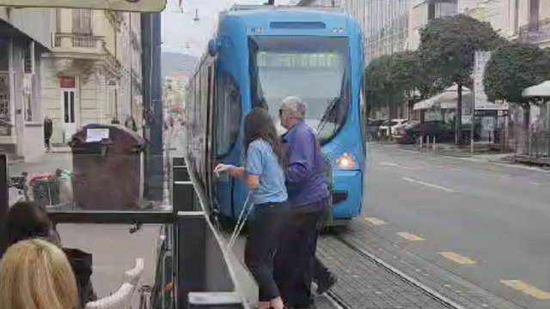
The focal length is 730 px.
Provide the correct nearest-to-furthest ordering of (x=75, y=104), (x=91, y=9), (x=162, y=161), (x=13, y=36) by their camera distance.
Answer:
1. (x=91, y=9)
2. (x=162, y=161)
3. (x=13, y=36)
4. (x=75, y=104)

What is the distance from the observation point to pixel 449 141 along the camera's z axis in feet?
142

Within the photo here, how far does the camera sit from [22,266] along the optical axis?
2.59m

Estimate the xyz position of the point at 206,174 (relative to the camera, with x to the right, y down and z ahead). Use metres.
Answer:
(-1.16, 0.34, 12.43)

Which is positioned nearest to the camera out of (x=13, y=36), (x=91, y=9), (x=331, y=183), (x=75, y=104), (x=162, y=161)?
(x=91, y=9)

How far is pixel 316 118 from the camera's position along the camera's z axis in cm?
1030

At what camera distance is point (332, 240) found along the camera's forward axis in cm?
1011

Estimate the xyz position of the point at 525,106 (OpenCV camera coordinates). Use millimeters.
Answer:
(10273, -1956, 29969)

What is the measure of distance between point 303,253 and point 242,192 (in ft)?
12.3

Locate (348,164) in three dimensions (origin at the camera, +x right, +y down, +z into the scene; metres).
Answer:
(1.02, 0.14, 10.17)

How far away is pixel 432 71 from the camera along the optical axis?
3616 cm

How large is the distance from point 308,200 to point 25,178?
3.50 metres

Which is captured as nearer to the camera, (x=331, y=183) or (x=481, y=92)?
(x=331, y=183)

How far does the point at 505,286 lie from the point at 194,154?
1160cm

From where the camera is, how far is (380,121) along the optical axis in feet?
187

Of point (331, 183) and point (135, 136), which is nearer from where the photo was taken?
point (331, 183)

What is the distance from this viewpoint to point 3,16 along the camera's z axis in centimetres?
1659

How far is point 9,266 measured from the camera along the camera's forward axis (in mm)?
2611

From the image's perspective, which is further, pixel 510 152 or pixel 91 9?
pixel 510 152

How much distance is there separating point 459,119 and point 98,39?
1878cm

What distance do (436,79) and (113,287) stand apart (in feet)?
107

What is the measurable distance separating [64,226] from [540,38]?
3599cm

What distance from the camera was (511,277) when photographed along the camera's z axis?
808 cm
